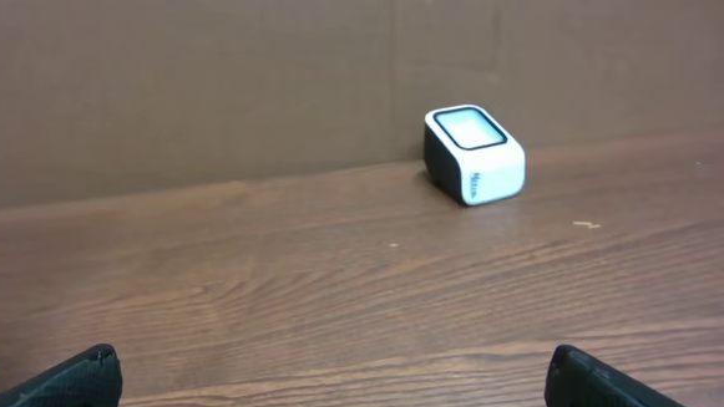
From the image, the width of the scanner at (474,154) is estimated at 12 cm.
